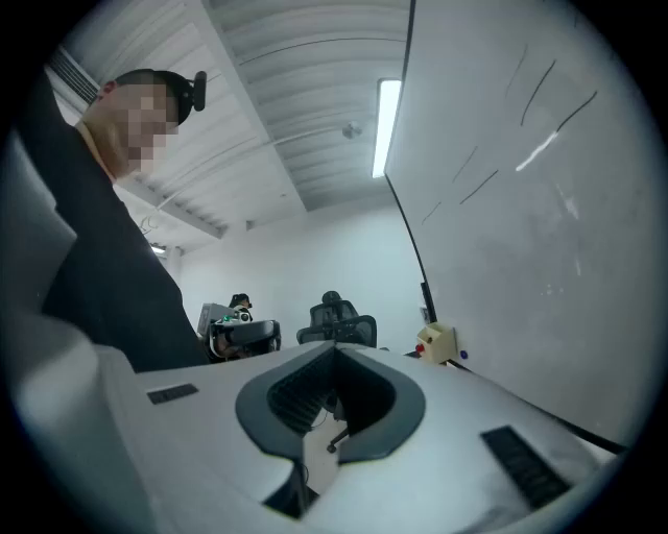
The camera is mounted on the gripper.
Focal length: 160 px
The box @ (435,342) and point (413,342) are 7 ft apart.
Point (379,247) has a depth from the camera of 8 ft.
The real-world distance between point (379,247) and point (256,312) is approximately 8 ft.
